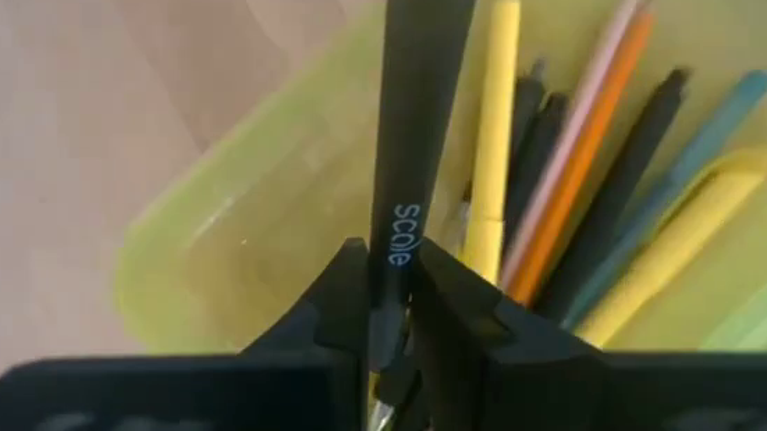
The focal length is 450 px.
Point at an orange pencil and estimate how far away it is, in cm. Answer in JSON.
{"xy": [536, 257], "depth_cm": 15.1}
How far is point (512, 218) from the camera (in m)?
0.152
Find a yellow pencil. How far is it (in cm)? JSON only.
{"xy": [738, 173], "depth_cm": 14.8}
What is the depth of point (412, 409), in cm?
13.0
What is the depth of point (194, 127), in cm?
17.9
